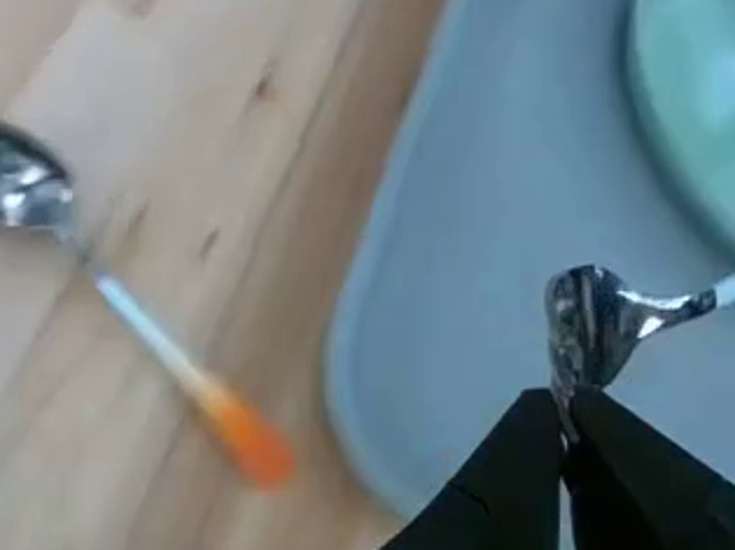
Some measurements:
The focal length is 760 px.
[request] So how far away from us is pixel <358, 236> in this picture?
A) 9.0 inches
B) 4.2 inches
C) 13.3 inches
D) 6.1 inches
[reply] C
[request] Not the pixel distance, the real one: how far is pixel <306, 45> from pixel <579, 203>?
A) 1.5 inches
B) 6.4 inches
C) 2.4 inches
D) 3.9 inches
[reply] B
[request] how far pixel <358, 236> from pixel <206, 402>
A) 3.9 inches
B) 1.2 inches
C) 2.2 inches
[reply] A
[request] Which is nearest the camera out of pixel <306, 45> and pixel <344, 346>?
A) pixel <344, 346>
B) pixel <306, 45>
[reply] A
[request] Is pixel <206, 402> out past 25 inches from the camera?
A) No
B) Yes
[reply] A
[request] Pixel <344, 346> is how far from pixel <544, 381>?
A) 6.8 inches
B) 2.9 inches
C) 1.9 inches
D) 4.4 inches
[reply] D
